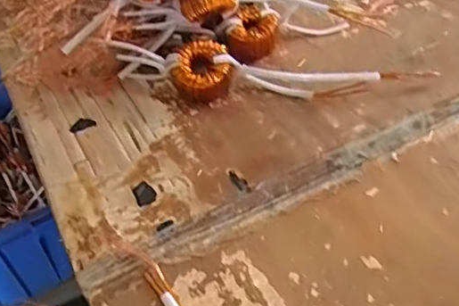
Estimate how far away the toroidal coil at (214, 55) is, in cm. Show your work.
Edges: (193, 40), (439, 75)
True size ≈ 31.8 cm
Size in the image = √((439 − 193)² + (75 − 40)²) = 248 px
Focal length ≈ 510 px
Distance from the camera = focal length × true size ÷ size in the image = 510 × 31.8 ÷ 248 = 65.4 cm
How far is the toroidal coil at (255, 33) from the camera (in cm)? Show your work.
Edges: (252, 3), (252, 63)
True size ≈ 8.5 cm
Size in the image = 63 − 3 = 60 px
Distance from the camera = focal length × true size ÷ size in the image = 510 × 8.5 ÷ 60 = 72.2 cm
